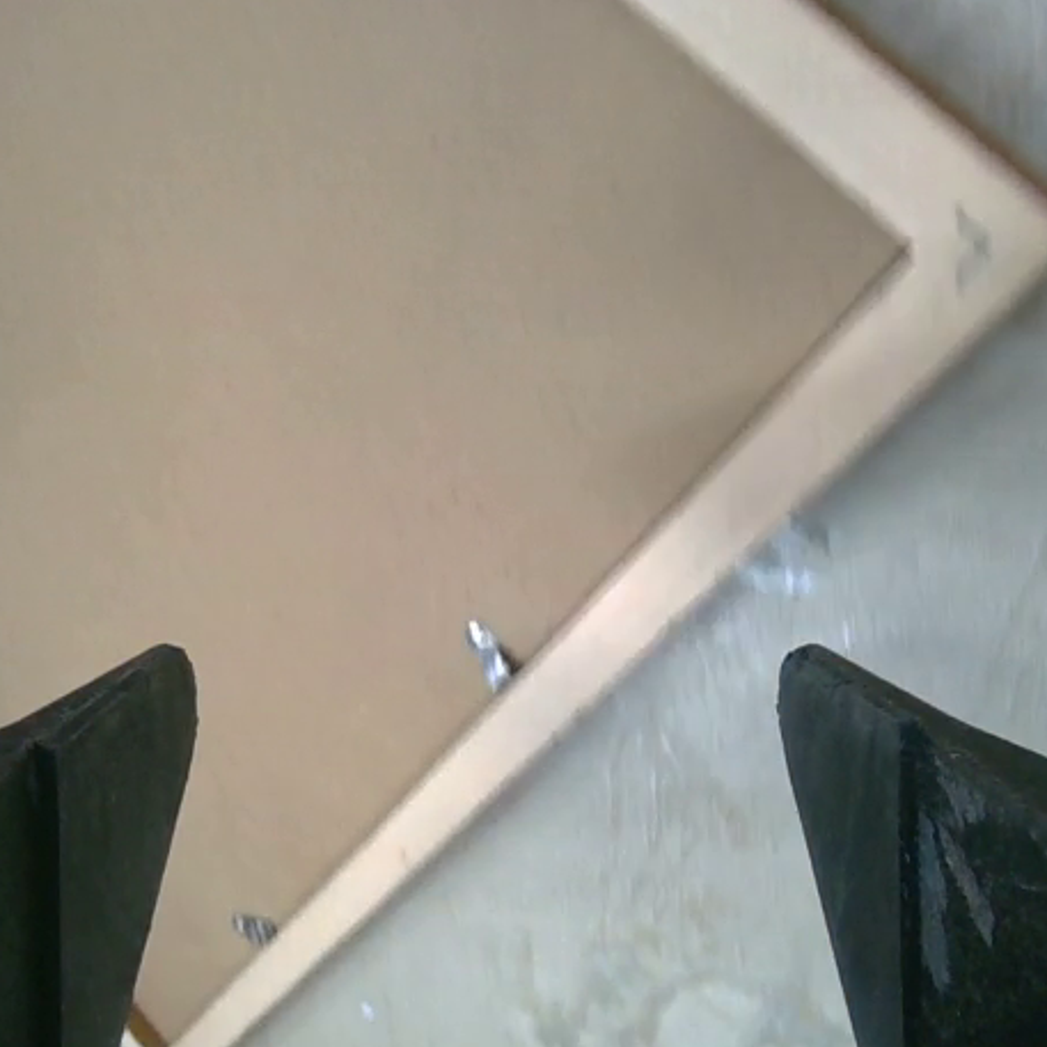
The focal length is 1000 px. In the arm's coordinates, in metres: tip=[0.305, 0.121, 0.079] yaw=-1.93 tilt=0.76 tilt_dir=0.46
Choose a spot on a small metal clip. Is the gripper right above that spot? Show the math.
Small metal clip: at (482, 640)
Going straight down, the gripper lands at: (675, 536)
Gap right in the image ~ -0.050 m
Gap up in the image ~ -0.040 m
Image right, in the arm's axes = (cos(yaw), sin(yaw)) = (cos(-1.93), sin(-1.93)) = (-0.352, -0.936)
Image up, in the arm's axes = (-sin(yaw), cos(yaw)) = (0.936, -0.352)
Move = gap right * image right + gap up * image up = -0.050 * (-0.352, -0.936) + (-0.040) * (0.936, -0.352) = (-0.020, 0.061) m
New position = tip + move = (0.305, 0.121) + (-0.020, 0.061) = (0.285, 0.182) m
Length of the move = sqrt((-0.020)**2 + 0.061**2) = 0.064 m
Lined up (within 0.02 m)? 0.064 >= 0.02, so no
